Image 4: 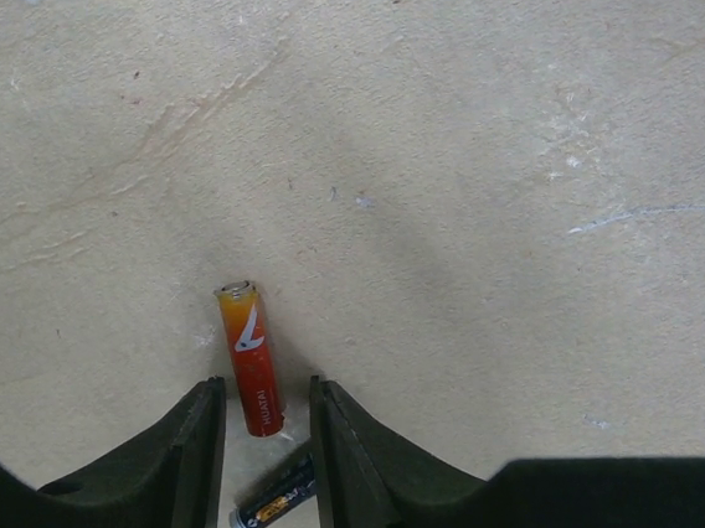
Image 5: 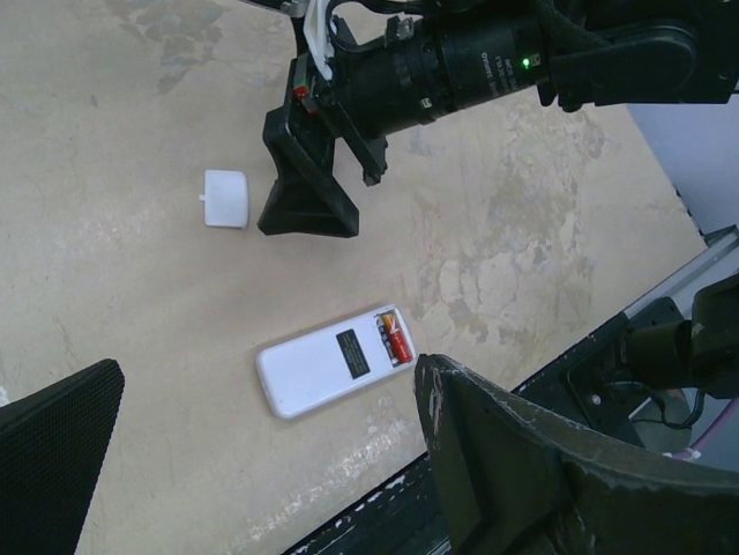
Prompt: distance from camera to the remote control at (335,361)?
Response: about 38.2 cm

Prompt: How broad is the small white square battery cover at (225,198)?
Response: about 4.0 cm

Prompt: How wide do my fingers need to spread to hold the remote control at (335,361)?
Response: about 5.5 cm

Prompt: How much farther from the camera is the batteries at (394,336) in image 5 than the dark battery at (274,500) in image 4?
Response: 25.9 cm

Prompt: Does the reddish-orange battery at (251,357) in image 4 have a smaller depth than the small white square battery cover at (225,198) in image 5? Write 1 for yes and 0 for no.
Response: 1

